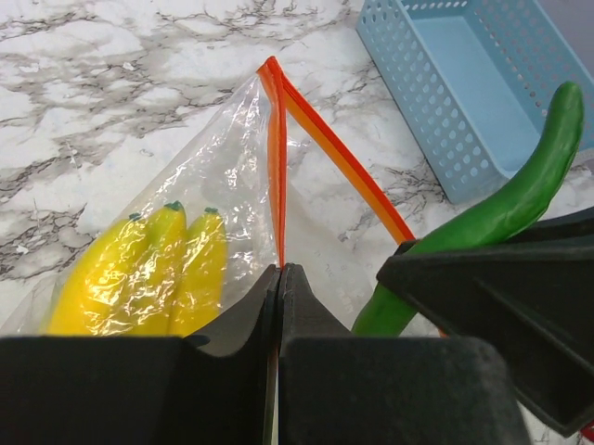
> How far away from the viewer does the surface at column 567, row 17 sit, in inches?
19.4in
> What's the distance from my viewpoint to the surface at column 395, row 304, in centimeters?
15.6cm
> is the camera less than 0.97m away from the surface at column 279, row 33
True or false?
true
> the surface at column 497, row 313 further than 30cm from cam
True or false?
false
